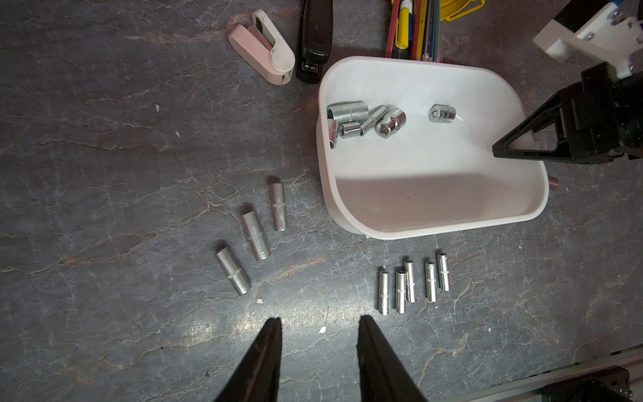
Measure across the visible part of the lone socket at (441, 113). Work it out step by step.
True size ≈ 3.6 cm
Endpoints: (429, 112), (455, 115)
Size in the image = √((455 − 429)² + (115 − 112)²) = 26 px
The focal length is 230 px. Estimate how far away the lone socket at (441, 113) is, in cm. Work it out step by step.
Distance from the camera = focal length × true size ÷ size in the image = 230 × 3.6 ÷ 26 = 31.8 cm
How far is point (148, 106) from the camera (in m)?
0.222
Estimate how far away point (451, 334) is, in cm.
30.9
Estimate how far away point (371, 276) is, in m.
0.280
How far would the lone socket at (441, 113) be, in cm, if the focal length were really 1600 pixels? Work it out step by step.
Distance from the camera = focal length × true size ÷ size in the image = 1600 × 3.6 ÷ 26 = 221.5 cm
